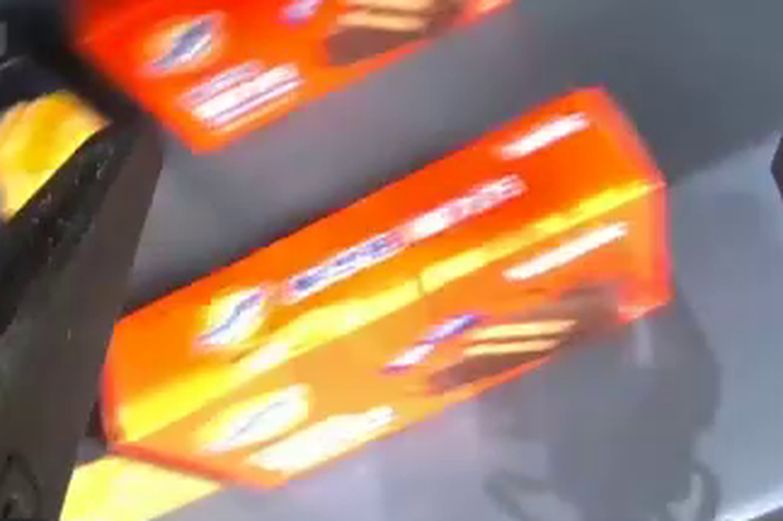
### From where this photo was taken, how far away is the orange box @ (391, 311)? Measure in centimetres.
23

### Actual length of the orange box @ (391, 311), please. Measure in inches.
7

